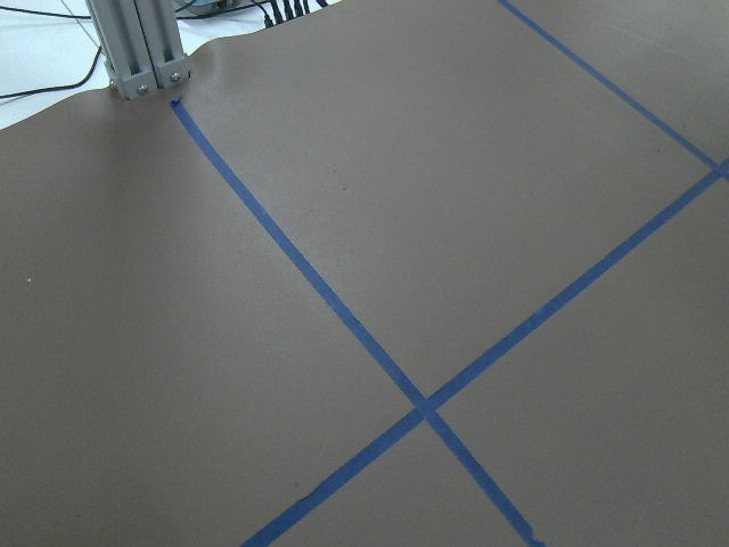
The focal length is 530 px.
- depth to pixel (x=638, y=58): 59cm.
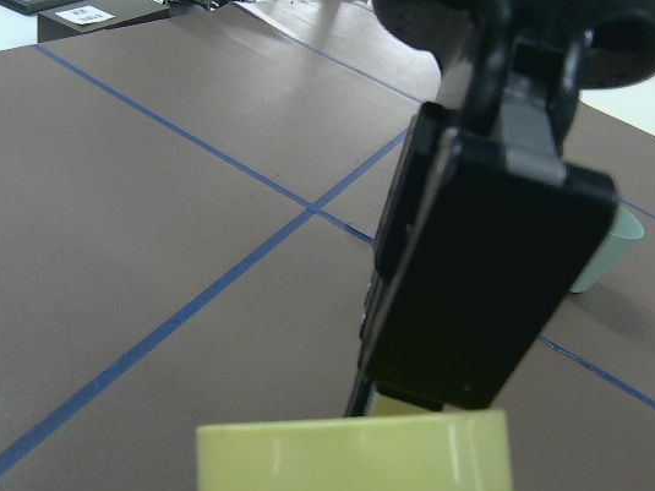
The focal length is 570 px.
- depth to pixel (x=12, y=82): 57cm.
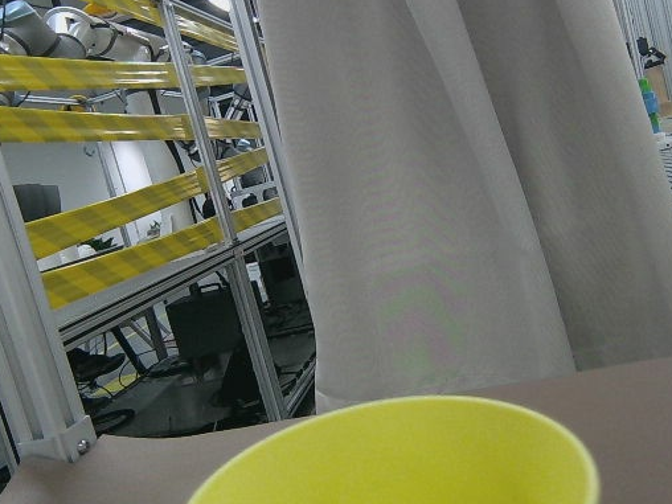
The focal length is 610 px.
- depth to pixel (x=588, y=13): 75cm.
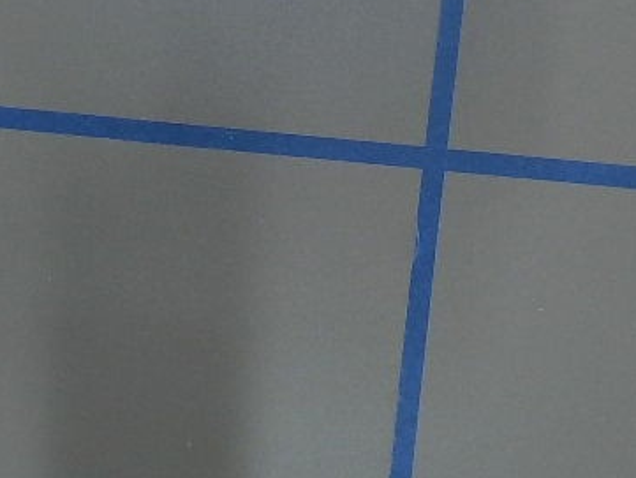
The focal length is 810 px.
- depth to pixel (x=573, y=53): 37cm.
